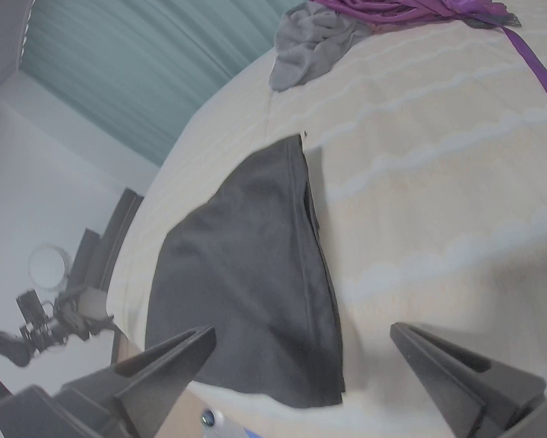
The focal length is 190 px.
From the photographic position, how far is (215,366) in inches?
5.30

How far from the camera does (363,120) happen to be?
0.167 meters

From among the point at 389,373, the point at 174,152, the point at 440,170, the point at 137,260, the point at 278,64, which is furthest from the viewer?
the point at 174,152

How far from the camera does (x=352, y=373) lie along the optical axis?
8.3cm

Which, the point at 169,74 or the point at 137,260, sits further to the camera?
the point at 169,74

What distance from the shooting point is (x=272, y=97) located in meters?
0.370

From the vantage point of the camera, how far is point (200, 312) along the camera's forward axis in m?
0.166

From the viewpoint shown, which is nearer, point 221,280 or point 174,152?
point 221,280

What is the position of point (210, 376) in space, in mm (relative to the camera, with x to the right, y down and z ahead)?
(-59, 135, 136)

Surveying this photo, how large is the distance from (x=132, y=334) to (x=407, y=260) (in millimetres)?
510

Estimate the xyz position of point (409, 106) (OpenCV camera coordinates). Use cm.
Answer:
(12.0, -10.5, 13.8)

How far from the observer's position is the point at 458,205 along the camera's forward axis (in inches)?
3.30

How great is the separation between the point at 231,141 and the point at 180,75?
167.4 centimetres

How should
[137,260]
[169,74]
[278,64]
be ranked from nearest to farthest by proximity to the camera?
[278,64] → [137,260] → [169,74]

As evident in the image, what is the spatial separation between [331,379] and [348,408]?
0.067ft

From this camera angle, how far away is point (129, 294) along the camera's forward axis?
0.451 meters

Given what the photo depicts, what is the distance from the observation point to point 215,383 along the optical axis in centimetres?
13.4

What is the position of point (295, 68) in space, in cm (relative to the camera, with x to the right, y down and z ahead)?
(3.3, -27.1, 30.0)

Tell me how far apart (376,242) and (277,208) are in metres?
0.081

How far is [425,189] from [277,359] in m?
0.143

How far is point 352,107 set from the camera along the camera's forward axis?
187mm

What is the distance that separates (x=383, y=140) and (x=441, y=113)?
0.057m

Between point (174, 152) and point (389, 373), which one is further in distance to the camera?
point (174, 152)
